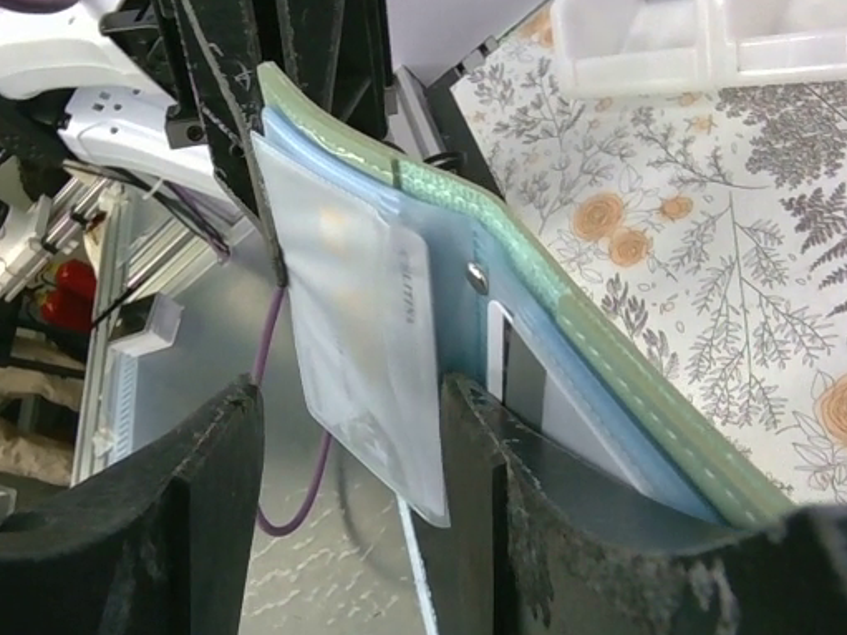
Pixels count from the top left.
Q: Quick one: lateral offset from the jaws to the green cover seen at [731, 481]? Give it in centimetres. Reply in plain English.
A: About 4.4 cm to the right.
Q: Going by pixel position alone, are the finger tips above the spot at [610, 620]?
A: Yes.
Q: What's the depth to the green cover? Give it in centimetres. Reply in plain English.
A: The green cover sits about 8.2 cm away.
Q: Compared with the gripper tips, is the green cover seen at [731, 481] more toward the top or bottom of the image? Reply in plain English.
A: The green cover seen at [731, 481] is closer to the bottom edge than the gripper tips.
